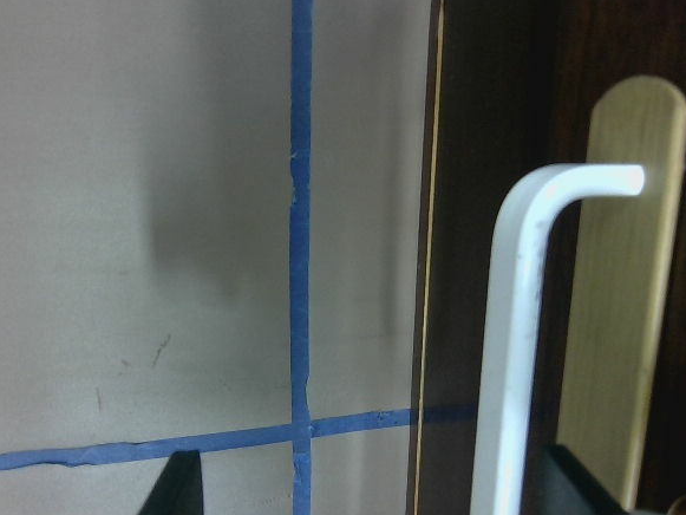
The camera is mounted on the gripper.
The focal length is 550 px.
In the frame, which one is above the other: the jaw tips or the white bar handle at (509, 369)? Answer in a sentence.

The white bar handle at (509, 369) appears above the jaw tips in the frame.

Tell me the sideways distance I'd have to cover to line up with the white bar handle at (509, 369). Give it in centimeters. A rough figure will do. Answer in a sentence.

The left/right gap between the gripper fingers and the white bar handle at (509, 369) measures 4 centimeters right.

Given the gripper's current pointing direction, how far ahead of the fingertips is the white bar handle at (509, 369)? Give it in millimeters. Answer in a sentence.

The axial distance from the jaws to the white bar handle at (509, 369) is 5 millimeters.

